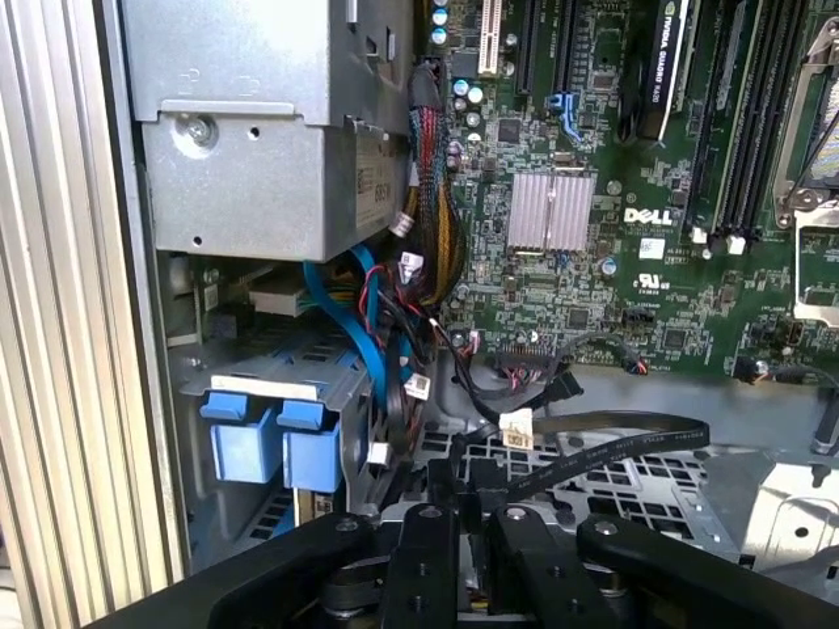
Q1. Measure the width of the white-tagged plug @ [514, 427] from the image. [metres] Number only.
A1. 0.014

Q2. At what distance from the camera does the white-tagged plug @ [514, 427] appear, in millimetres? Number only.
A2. 223

